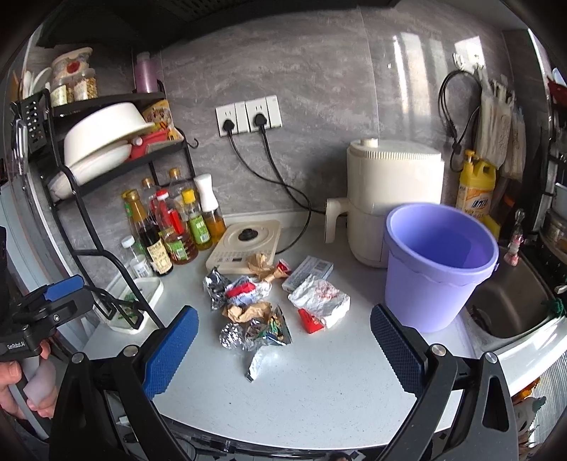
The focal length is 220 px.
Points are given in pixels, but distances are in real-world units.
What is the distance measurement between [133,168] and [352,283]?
1.717 ft

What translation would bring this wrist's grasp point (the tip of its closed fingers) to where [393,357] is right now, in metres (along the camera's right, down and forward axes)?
(0.048, 0.015, -0.050)

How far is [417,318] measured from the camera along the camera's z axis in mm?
282

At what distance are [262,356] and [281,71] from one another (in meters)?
0.64

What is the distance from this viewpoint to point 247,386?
0.925 ft

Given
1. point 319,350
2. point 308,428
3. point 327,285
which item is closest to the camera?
point 308,428

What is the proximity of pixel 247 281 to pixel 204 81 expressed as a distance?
554 mm

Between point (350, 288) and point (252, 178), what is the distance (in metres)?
0.41

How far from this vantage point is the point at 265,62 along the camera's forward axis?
42.8cm

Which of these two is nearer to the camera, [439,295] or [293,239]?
[439,295]

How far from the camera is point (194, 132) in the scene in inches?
21.75

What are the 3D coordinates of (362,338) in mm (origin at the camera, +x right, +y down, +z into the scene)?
(132, 159, 324)

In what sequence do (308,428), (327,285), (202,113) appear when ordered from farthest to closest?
(202,113), (327,285), (308,428)

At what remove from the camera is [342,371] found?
0.28m

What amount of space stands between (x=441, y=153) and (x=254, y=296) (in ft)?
2.12

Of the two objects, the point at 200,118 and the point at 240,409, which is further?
the point at 200,118

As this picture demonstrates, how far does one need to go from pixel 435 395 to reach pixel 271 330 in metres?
0.30

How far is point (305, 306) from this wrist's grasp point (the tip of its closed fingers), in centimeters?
26.8

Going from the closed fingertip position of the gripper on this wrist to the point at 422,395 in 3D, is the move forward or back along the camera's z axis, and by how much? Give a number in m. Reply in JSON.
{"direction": "back", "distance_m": 0.085}

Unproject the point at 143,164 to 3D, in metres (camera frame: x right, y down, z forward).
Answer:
(-0.309, -0.173, 0.388)

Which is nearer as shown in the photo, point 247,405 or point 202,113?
point 247,405

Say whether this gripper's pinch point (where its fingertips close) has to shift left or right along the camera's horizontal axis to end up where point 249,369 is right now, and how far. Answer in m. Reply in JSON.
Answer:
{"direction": "left", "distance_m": 0.054}

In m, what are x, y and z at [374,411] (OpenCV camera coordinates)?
(0.125, 0.233, 0.215)

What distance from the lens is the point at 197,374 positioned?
0.30 meters

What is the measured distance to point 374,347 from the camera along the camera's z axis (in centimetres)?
30.4

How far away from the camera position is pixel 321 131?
52.3 centimetres

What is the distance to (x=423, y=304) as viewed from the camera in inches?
10.16
